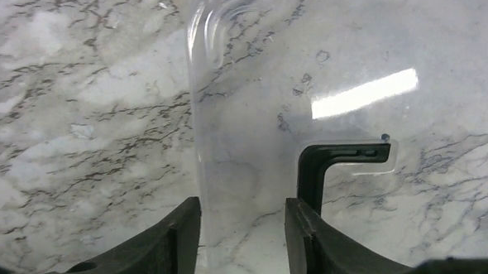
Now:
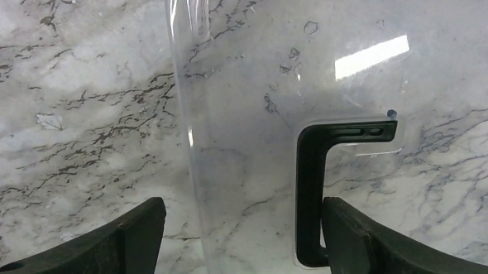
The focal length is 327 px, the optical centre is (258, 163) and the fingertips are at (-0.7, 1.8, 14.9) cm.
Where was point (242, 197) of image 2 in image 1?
[253, 209]
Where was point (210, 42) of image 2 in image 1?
[231, 66]
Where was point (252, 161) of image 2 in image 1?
[264, 175]
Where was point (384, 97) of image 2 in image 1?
[387, 120]
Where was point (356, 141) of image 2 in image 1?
[353, 162]
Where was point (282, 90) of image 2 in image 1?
[294, 111]
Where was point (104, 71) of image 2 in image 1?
[135, 88]
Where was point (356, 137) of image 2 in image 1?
[352, 158]
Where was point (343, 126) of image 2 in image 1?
[341, 147]
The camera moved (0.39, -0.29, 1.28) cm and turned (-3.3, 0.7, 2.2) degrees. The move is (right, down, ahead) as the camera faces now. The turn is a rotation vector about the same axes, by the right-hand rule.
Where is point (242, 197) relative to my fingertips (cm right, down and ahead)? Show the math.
In image 1: (253, 209)
Lens distortion: small
Without the rotation = (253, 209) rotated by (3.3, -0.7, -2.2) degrees = (250, 190)
Parallax in x = 250 - 242 = 8 px, too small to triangulate
Depth by eye ~ 17.0 cm
Right of the camera = (x - centre x) * depth / focal length = (242 - 258) * 17.0 / 327 = -0.8 cm
Down from the camera = (y - centre y) * depth / focal length = (197 - 163) * 17.0 / 327 = 1.8 cm
Offset = (right, down, depth) - fingertips = (-0.8, 1.8, 17.0) - (-0.7, 1.8, 14.9) = (-0.1, 0.0, 2.1) cm
Between the fingers? maybe
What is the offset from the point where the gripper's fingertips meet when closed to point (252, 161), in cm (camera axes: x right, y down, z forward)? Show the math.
In image 1: (264, 175)
Lens distortion: small
Without the rotation = (264, 175) rotated by (3.3, -0.7, -2.2) degrees = (260, 156)
Parallax in x = 260 - 252 = 8 px, too small to triangulate
Depth by eye ~ 16.0 cm
Right of the camera = (x - centre x) * depth / focal length = (252 - 258) * 16.0 / 327 = -0.3 cm
Down from the camera = (y - centre y) * depth / focal length = (161 - 163) * 16.0 / 327 = -0.1 cm
Offset = (right, down, depth) - fingertips = (-0.3, -0.1, 16.0) - (-0.7, 1.8, 14.9) = (0.4, -1.9, 1.1) cm
Between the fingers? no
